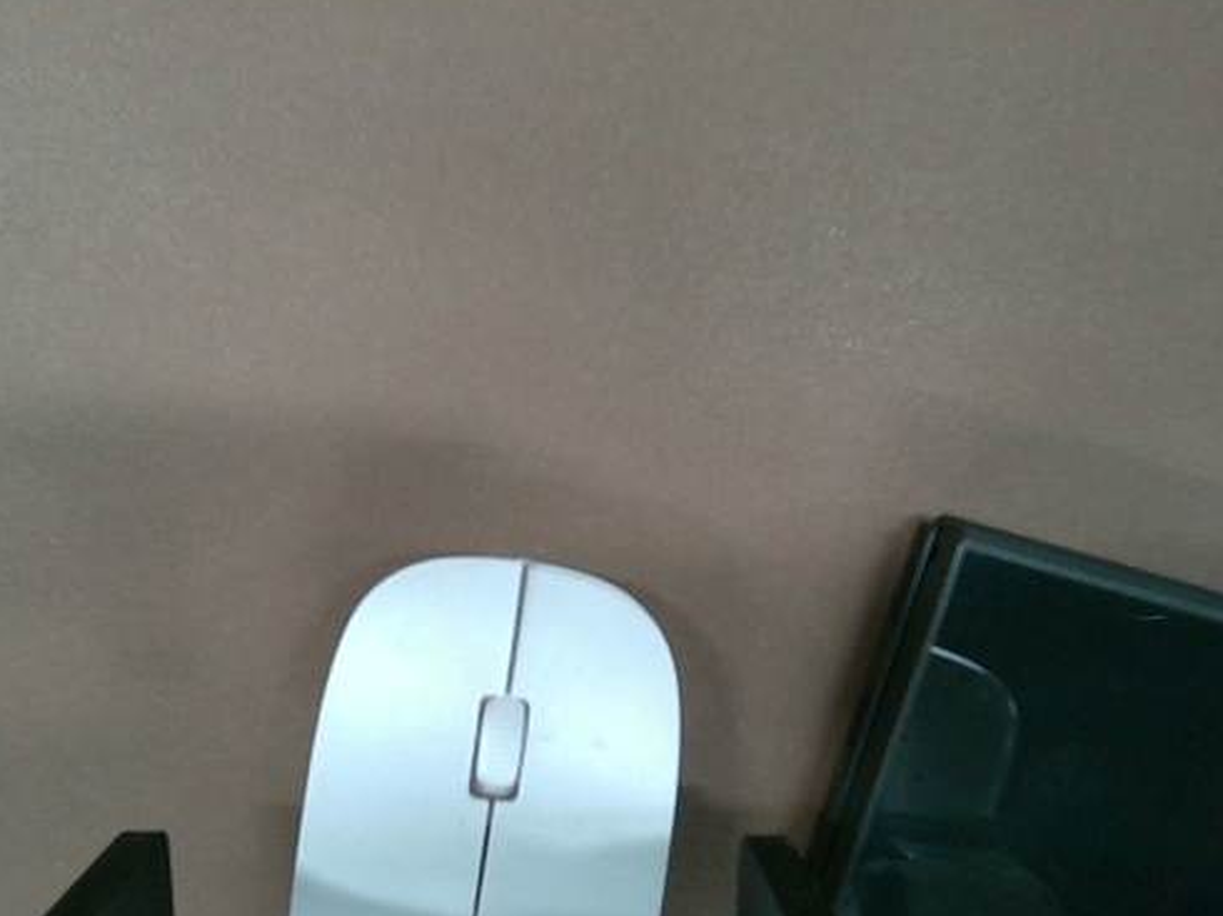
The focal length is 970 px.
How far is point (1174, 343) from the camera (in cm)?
15.5
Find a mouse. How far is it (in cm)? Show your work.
Location: (495, 757)
Opposite edges: (301, 829), (666, 873)
Size in the image = √((666 - 301)² + (873 - 829)²) = 368 px
True size ≈ 5.4 cm
Distance from the camera = focal length · true size / size in the image = 970 · 5.4 / 368 = 14.2 cm
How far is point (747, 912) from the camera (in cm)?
14.7
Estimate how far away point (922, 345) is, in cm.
15.6
